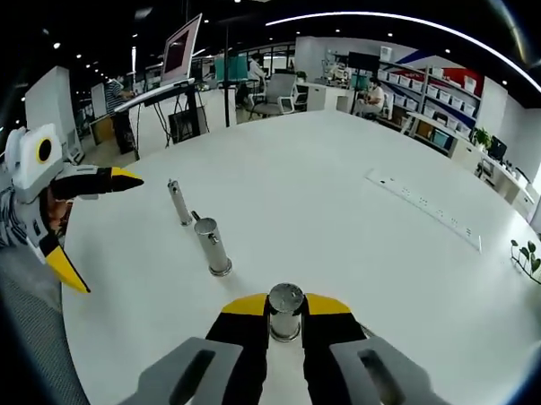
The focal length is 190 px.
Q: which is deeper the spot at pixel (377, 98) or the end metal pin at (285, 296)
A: The spot at pixel (377, 98)
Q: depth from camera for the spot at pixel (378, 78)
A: 3.55 metres
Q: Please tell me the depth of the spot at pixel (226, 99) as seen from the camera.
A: 1.58 metres
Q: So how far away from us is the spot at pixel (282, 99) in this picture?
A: 2.20 metres
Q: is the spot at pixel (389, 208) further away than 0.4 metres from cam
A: No
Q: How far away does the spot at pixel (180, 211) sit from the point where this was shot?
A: 0.22 metres
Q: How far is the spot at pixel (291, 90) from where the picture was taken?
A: 2.27 metres
